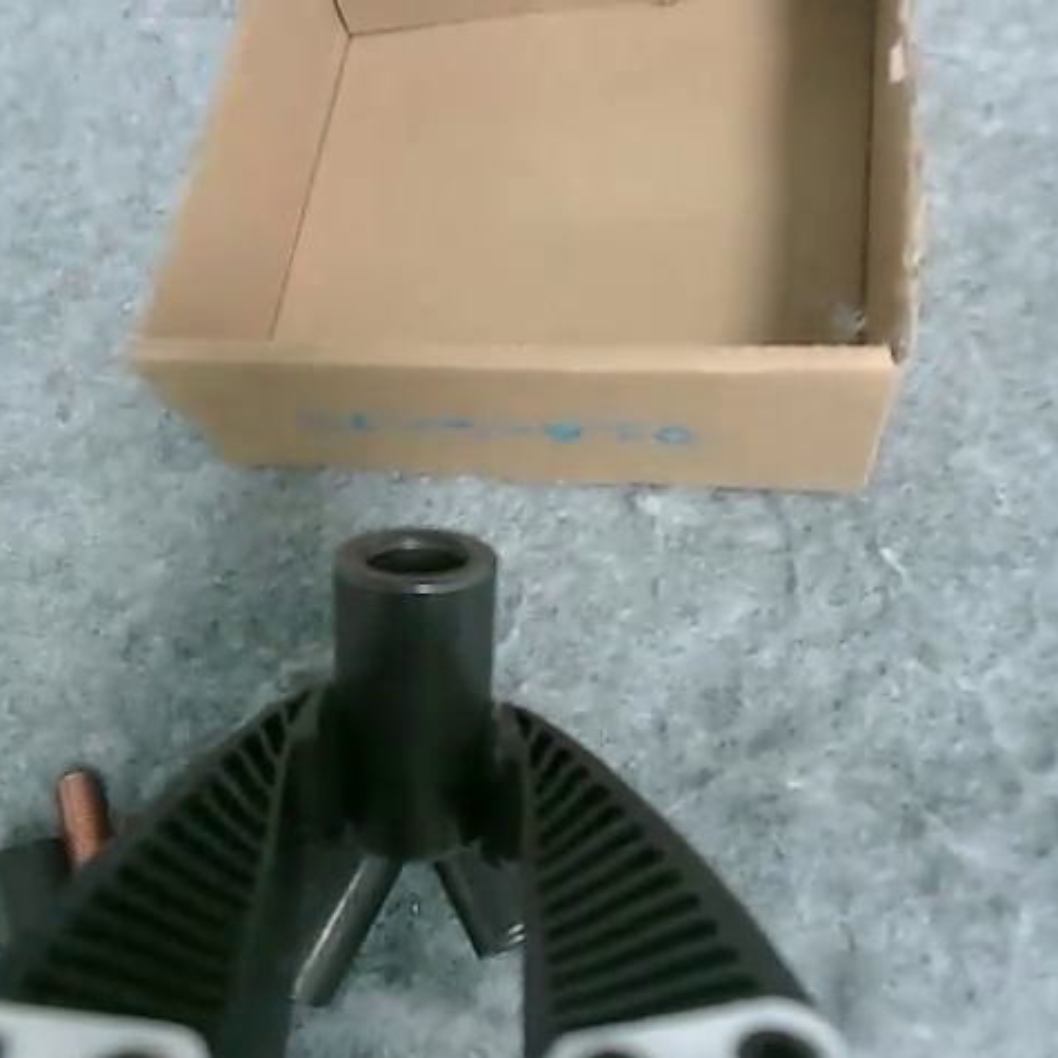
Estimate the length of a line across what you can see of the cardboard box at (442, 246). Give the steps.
Real size ≈ 15.3 cm
Opposite edges: (167, 246), (916, 246)
Apparent size = 916 - 167 = 749 px
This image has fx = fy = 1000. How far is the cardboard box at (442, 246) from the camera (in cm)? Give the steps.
Distance = focal length * real size / apparent size = 1000 * 15.3 / 749 = 20.4 cm
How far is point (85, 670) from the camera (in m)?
0.245
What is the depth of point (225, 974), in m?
0.082
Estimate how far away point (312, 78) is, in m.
0.278
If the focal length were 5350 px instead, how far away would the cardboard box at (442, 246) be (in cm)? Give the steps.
Distance = focal length * real size / apparent size = 5350 * 15.3 / 749 = 109.3 cm
